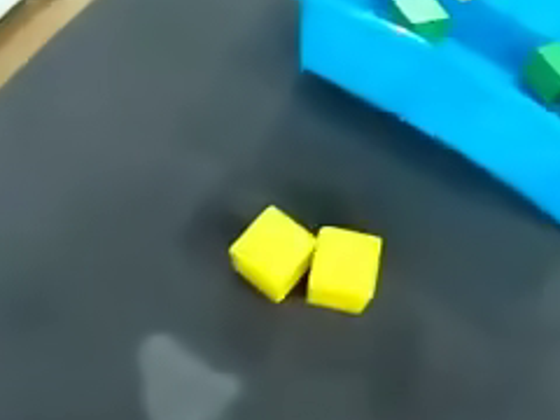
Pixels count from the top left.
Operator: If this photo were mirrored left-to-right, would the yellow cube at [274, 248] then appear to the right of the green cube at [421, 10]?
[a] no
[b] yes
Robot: b
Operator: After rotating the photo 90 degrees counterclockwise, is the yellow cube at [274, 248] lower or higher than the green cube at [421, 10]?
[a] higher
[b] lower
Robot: b
